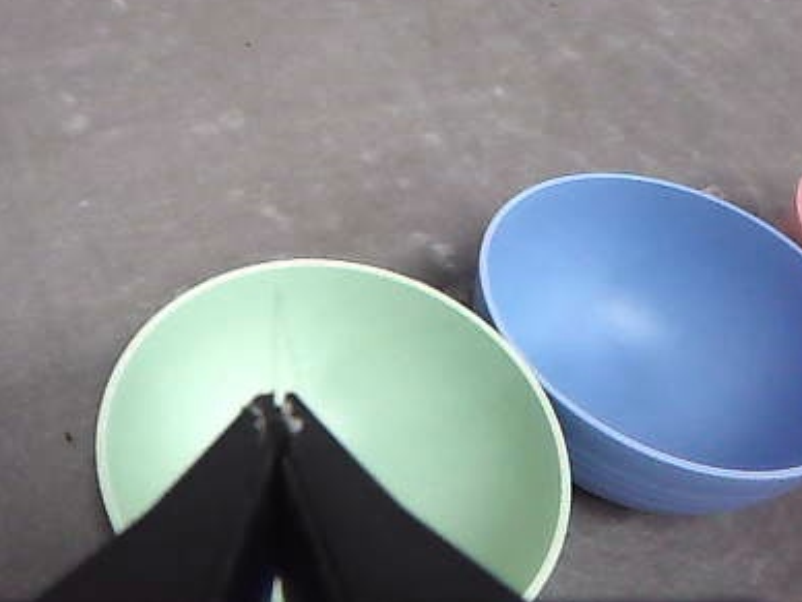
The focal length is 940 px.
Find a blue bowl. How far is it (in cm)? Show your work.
Pixel: (707, 369)
Edge pixels: (592, 174), (771, 496)
Span in pixels = √((771 − 592)² + (496 − 174)²) = 368 px
Physical span ≈ 14.9 cm
Depth = focal length × physical span ÷ span in pixels = 940 × 14.9 ÷ 368 = 38.1 cm
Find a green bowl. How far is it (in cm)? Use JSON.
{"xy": [406, 373], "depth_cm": 36.0}
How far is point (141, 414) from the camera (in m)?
0.320
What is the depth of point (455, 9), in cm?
63.6
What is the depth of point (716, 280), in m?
0.413
